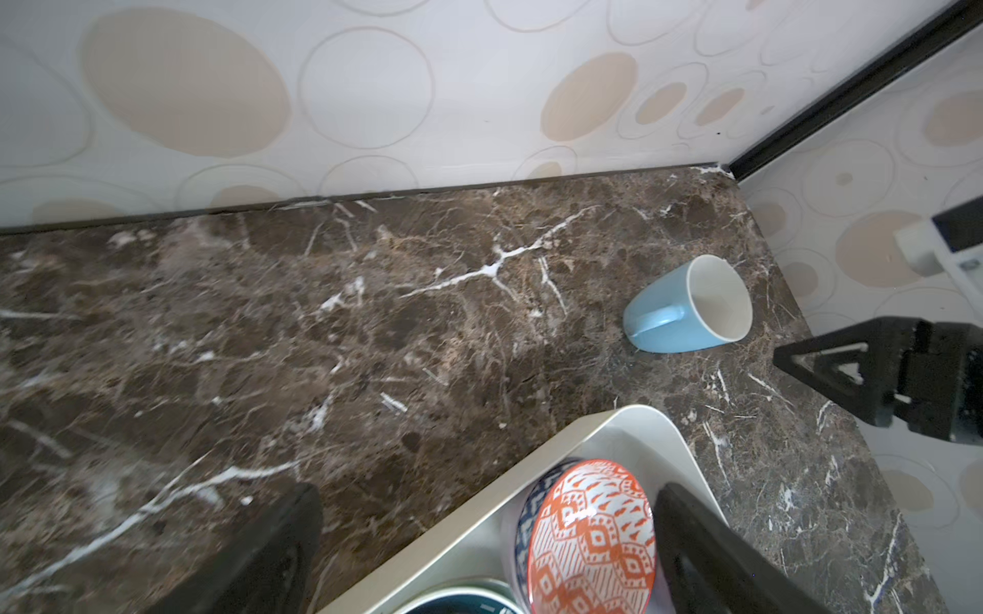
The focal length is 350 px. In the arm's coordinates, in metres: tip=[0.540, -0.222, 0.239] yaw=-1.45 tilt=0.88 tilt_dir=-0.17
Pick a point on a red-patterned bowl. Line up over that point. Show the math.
Red-patterned bowl: pixel (592, 548)
Going straight down, the gripper lands at: (397, 469)
Gap right in the image ≈ 0.156 m
Gap up in the image ≈ -0.058 m
Image right, in the arm's axes = (cos(yaw), sin(yaw)) = (cos(-1.45), sin(-1.45)) = (0.121, -0.993)
Image up, in the arm's axes = (-sin(yaw), cos(yaw)) = (0.993, 0.121)
Move = gap right × image right + gap up × image up = 0.156 × (0.121, -0.993) + (-0.058) × (0.993, 0.121) = (-0.039, -0.162) m
Target = tip + move = (0.540, -0.222) + (-0.039, -0.162) = (0.501, -0.384) m
Length of the move = √((-0.039)² + (-0.162)²) = 0.167 m
Lined up before moving (within 0.02 m)? 0.167 ≥ 0.02, so no
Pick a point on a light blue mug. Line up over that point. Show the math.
Light blue mug: pixel (691, 312)
Going straight down, the gripper lands at: (397, 469)
Gap right in the image ≈ 0.240 m
Gap up in the image ≈ 0.120 m
Image right, in the arm's axes = (cos(yaw), sin(yaw)) = (cos(-1.45), sin(-1.45)) = (0.121, -0.993)
Image up, in the arm's axes = (-sin(yaw), cos(yaw)) = (0.993, 0.121)
Move = gap right × image right + gap up × image up = 0.240 × (0.121, -0.993) + 0.120 × (0.993, 0.121) = (0.148, -0.224) m
Target = tip + move = (0.540, -0.222) + (0.148, -0.224) = (0.688, -0.446) m
Length of the move = √(0.148² + (-0.224)²) = 0.268 m
Lined up before moving (within 0.02 m)? 0.268 ≥ 0.02, so no
